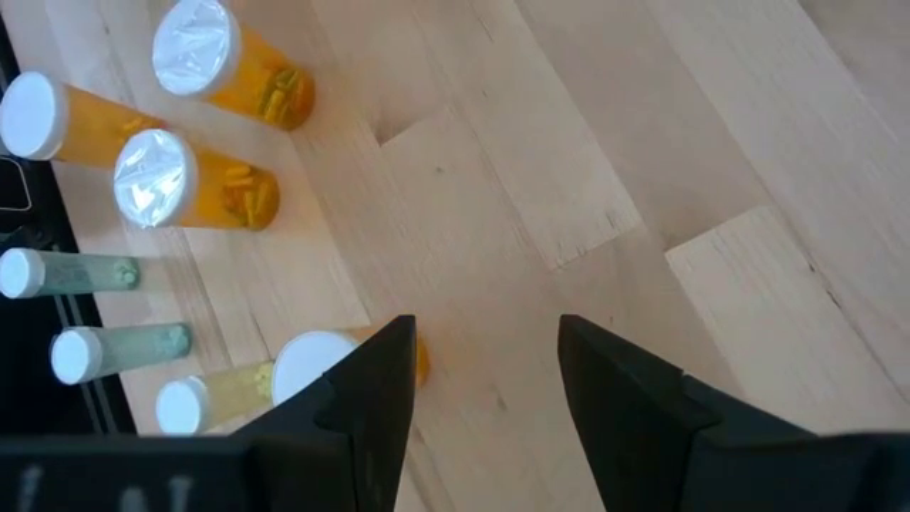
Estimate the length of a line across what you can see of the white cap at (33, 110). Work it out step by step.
Physical size ≈ 4.3 cm
Edge pixels: (26, 157), (40, 74)
Size in pixels = √((40 − 26)² + (157 − 74)²) = 84 px
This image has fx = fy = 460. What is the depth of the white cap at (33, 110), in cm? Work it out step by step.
Distance from the camera = focal length × physical size ÷ size in pixels = 460 × 4.3 ÷ 84 = 23.5 cm
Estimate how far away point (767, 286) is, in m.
0.18
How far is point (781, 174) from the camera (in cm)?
18.5
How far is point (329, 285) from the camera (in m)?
0.25
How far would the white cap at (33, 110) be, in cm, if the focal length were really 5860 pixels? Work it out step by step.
Distance from the camera = focal length × physical size ÷ size in pixels = 5860 × 4.3 ÷ 84 = 300.0 cm
